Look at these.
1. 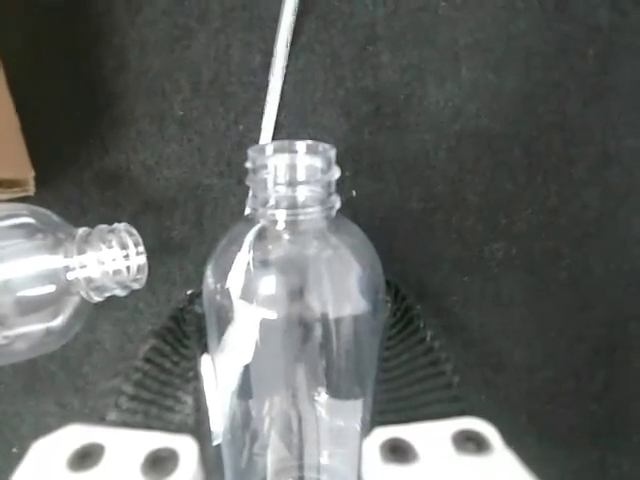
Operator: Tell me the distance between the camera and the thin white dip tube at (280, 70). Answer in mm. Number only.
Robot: 136
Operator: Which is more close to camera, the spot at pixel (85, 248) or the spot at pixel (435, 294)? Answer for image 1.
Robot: spot at pixel (85, 248)
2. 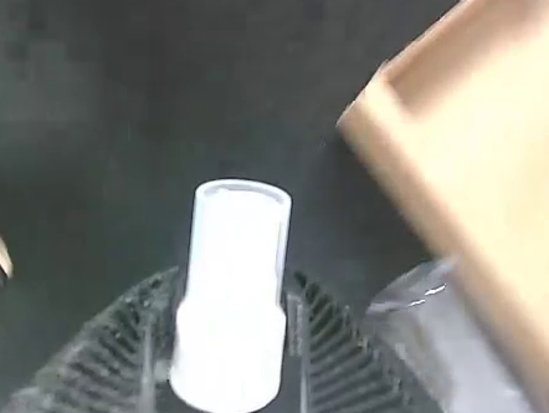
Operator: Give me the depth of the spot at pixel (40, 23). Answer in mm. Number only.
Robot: 242
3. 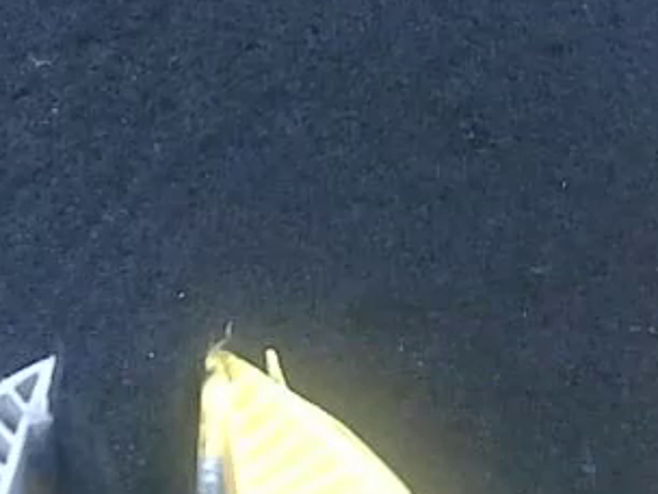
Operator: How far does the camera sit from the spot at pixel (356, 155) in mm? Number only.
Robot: 225
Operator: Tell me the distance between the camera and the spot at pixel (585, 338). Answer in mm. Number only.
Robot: 230
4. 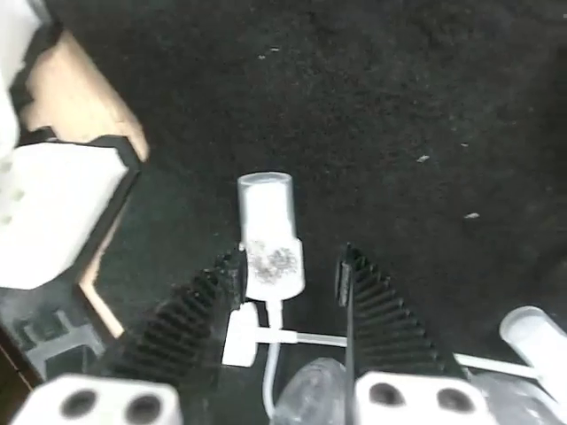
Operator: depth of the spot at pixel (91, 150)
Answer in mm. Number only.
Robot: 143
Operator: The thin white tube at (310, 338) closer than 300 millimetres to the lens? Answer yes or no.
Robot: Yes.
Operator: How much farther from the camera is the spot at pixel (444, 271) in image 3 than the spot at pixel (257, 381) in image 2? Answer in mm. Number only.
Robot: 101
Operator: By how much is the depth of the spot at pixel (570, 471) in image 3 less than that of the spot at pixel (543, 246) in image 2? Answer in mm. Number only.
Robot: 40
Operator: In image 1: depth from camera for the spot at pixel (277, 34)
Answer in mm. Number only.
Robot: 135
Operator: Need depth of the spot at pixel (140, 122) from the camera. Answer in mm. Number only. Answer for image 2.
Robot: 244
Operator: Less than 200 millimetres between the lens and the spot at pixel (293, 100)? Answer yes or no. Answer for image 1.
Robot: Yes.
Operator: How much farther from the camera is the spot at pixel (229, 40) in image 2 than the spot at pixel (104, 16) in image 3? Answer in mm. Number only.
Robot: 34
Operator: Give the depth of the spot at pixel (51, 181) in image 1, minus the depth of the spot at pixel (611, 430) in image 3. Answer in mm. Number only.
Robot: -83
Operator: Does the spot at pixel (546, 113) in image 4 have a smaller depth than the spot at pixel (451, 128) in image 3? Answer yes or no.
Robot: Yes.
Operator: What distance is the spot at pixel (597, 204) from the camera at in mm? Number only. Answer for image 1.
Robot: 141
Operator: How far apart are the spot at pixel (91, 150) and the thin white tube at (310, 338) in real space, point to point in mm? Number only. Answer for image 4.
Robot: 111
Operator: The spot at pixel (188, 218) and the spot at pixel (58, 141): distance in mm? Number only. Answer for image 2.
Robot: 65
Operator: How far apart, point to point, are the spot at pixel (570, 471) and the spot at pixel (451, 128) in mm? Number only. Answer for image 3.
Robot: 81
